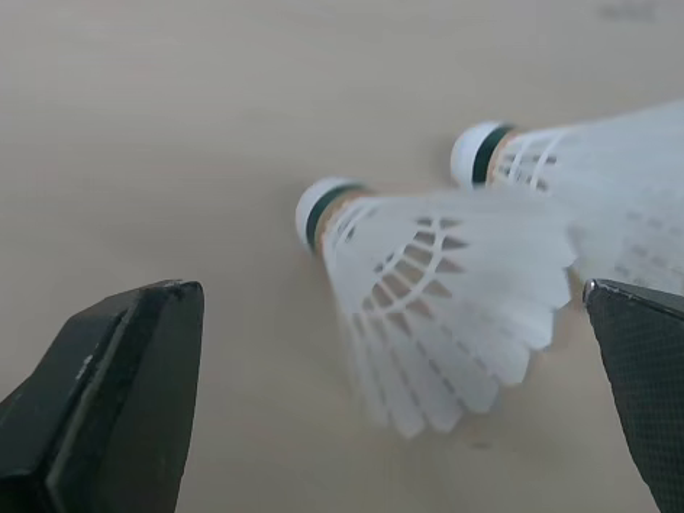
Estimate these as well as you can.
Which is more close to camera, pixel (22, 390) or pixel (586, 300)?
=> Pixel (22, 390) and pixel (586, 300) differ in depth, and the closer of them is pixel (22, 390).
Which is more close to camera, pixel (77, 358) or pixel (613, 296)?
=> Pixel (77, 358) and pixel (613, 296) differ in depth, and the closer of them is pixel (77, 358).
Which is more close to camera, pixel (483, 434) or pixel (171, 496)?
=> Pixel (483, 434) and pixel (171, 496) differ in depth, and the closer of them is pixel (171, 496).
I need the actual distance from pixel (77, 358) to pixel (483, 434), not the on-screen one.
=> The real-world distance between pixel (77, 358) and pixel (483, 434) is approximately 11.2 centimetres.
